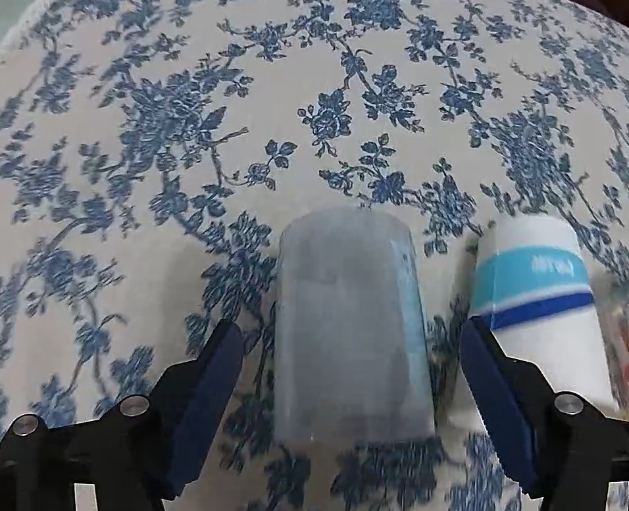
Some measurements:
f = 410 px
Between the frosted translucent plastic cup seen at <352, 331> and the blue-flowered white tablecloth seen at <235, 91>, the lens is nearest to the frosted translucent plastic cup.
Of the spot at pixel <154, 258> and the spot at pixel <307, 461>, the one sitting further away is the spot at pixel <154, 258>.
The spot at pixel <114, 156> appears at a camera distance of 20.5 cm.
Comparing the spot at pixel <488, 267> and the spot at pixel <570, 352>, the smaller distance from the camera belongs to the spot at pixel <570, 352>.
The Euclidean distance from the frosted translucent plastic cup seen at <352, 331> to the blue-flowered white tablecloth seen at <235, 91> measures 17.4 cm.
Taking depth into account, the spot at pixel <488, 267> and the spot at pixel <241, 279> are 11.1 cm apart.
Straight-line distance, the spot at pixel <105, 306> to the spot at pixel <114, 156>: 8.6 cm.
Between the spot at pixel <307, 461> and the spot at pixel <154, 258>, the distance is 11.6 cm.
